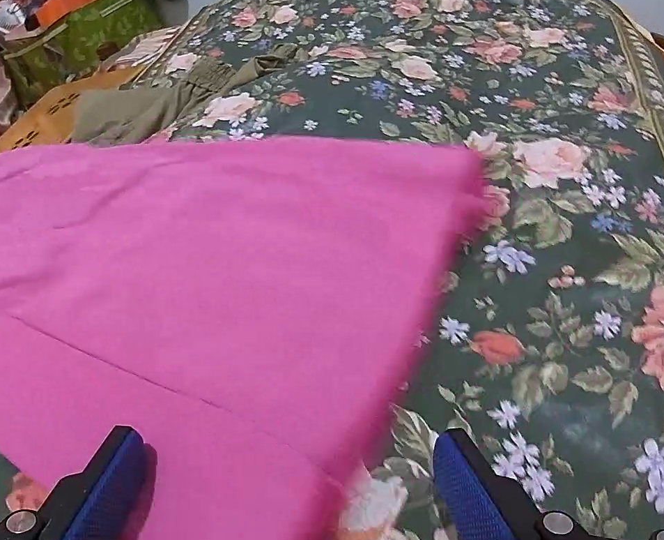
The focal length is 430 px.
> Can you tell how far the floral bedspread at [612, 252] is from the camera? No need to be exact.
It's about 20 cm away.
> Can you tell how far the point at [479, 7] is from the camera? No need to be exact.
It's about 50 cm away.
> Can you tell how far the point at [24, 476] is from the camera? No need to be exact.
It's about 9 cm away.
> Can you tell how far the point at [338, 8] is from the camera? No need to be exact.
It's about 59 cm away.
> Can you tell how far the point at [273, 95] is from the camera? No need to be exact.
It's about 35 cm away.
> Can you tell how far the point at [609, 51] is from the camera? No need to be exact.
It's about 36 cm away.
